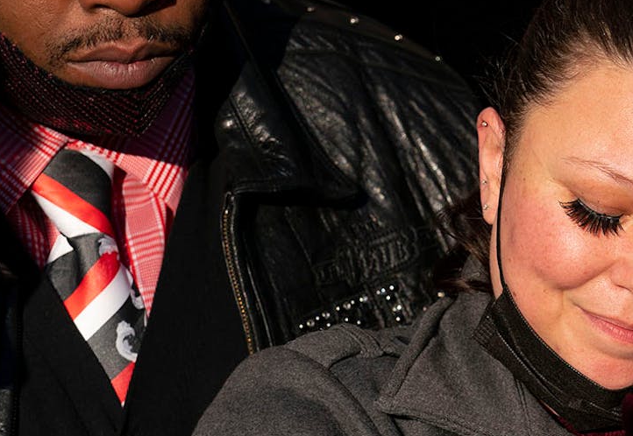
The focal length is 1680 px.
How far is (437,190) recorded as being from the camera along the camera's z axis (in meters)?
3.33

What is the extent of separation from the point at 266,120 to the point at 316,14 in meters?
0.36

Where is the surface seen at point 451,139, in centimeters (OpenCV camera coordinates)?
(27, -16, 335)

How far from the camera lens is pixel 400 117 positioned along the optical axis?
3377 millimetres

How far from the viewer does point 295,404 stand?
2.53 metres

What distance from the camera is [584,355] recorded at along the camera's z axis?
250 cm

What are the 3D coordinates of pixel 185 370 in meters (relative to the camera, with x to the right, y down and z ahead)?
(-0.23, 0.27, 3.04)

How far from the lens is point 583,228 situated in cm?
244

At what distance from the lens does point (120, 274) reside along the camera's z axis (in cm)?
304

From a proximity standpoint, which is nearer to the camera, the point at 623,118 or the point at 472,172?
the point at 623,118

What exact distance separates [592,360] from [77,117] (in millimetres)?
1066

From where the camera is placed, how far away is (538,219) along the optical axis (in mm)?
2492

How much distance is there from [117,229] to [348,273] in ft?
1.46

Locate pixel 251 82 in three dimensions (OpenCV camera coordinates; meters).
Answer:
(-0.13, -0.26, 3.27)

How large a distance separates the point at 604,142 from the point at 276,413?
0.63 m

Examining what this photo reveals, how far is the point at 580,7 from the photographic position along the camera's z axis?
8.79ft

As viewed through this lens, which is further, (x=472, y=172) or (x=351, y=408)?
(x=472, y=172)

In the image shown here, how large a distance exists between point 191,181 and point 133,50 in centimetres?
43

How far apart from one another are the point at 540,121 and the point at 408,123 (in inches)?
32.9

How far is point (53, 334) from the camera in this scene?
2.94 meters

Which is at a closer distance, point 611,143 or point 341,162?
point 611,143
